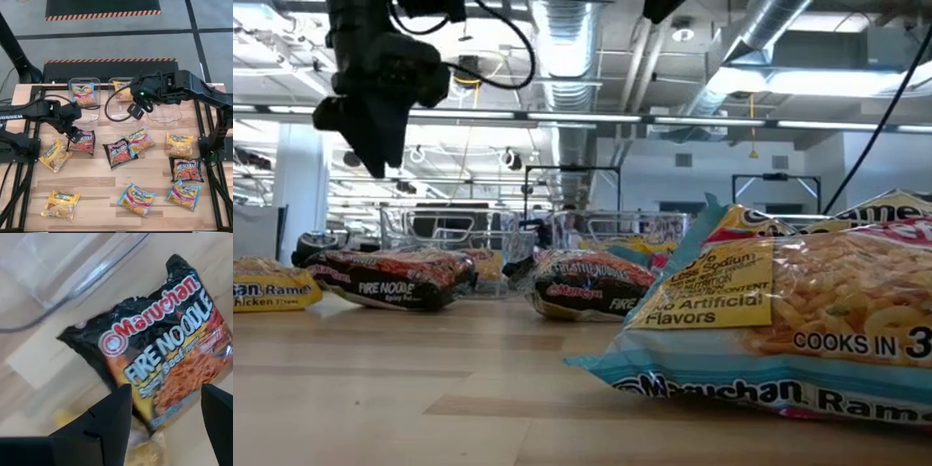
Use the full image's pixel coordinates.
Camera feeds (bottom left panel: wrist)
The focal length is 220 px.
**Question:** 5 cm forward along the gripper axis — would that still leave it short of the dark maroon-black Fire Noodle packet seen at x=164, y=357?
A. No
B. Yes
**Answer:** B.

